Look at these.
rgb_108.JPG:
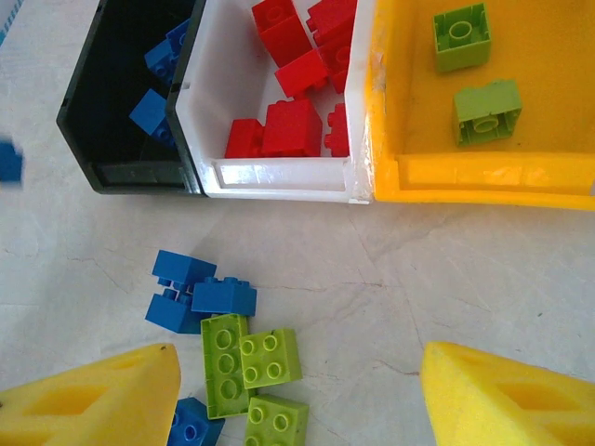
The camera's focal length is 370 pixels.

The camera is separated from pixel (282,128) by 24.9 cm.
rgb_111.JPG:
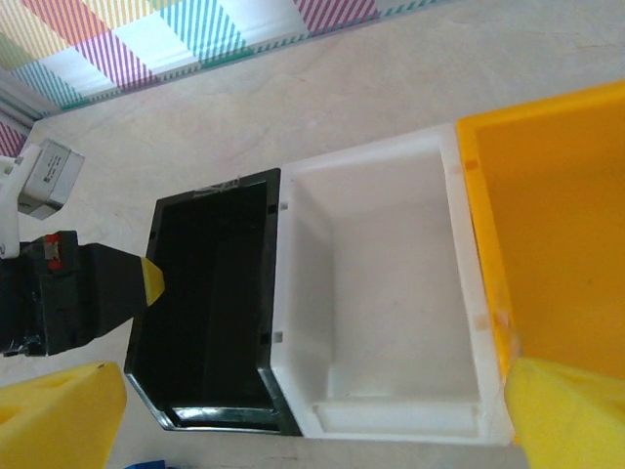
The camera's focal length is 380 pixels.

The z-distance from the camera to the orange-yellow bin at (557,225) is 25.8 cm.
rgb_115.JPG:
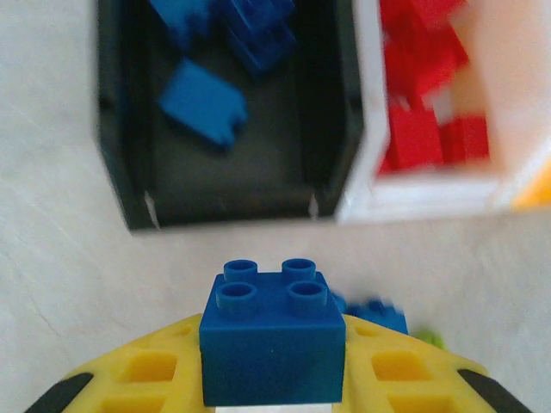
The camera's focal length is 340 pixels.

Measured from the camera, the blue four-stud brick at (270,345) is 7.1 cm away.
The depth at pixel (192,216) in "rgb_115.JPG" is 18.6 cm.
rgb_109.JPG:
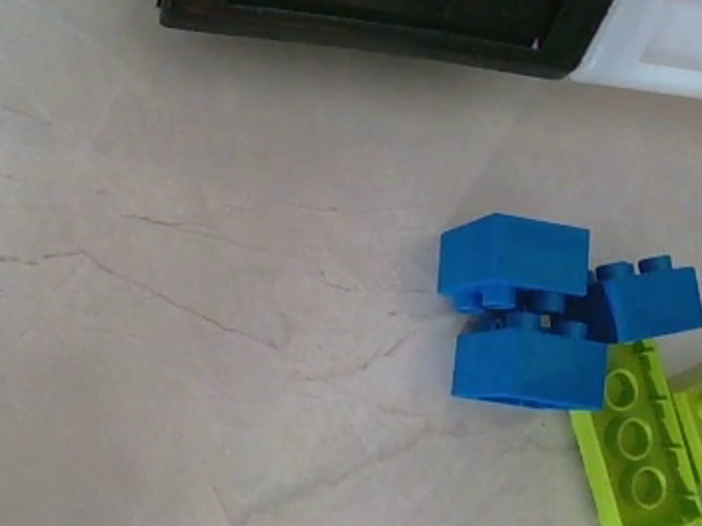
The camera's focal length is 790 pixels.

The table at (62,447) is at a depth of 19.7 cm.
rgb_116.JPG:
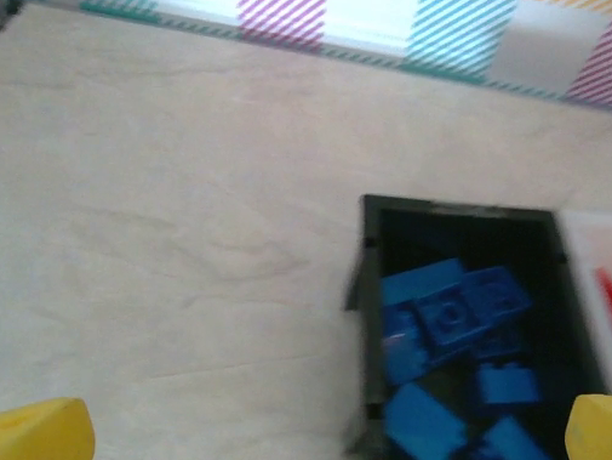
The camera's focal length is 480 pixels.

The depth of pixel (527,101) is 46.3 cm.
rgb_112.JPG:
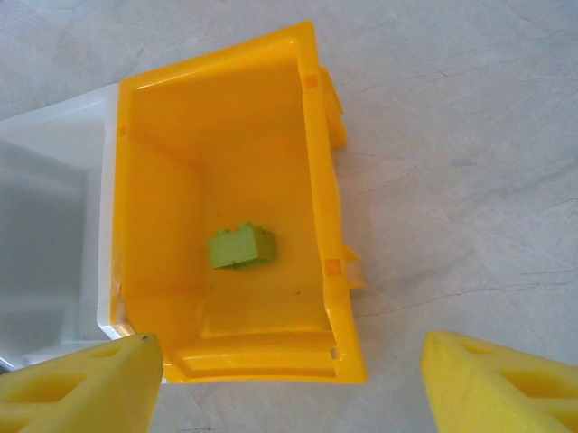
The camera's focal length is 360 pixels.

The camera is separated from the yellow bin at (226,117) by 24.6 cm.
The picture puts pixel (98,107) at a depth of 23.1 cm.
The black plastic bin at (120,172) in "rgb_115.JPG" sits 15.2 cm from the camera.
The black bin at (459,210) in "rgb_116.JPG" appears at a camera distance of 27.3 cm.
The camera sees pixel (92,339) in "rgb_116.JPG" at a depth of 29.5 cm.
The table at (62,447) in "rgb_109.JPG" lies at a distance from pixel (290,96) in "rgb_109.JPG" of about 11.9 cm.
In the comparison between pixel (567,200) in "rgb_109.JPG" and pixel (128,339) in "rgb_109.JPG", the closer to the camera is pixel (128,339) in "rgb_109.JPG".
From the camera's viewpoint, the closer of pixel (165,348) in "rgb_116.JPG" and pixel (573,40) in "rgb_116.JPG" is pixel (165,348) in "rgb_116.JPG".
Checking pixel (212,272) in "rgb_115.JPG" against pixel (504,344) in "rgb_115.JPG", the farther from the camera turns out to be pixel (504,344) in "rgb_115.JPG".
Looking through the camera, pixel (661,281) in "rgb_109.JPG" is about 23.6 cm away.
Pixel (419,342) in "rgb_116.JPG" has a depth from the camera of 26.6 cm.
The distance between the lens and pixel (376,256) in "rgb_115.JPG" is 24.1 cm.
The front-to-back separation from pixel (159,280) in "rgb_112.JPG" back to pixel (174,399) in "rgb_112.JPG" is 4.0 cm.
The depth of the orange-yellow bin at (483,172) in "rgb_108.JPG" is 18.4 cm.
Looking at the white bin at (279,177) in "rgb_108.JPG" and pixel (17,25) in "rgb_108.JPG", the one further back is pixel (17,25) in "rgb_108.JPG".
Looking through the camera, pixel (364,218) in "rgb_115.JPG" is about 20.6 cm away.
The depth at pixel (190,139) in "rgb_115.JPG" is 22.1 cm.
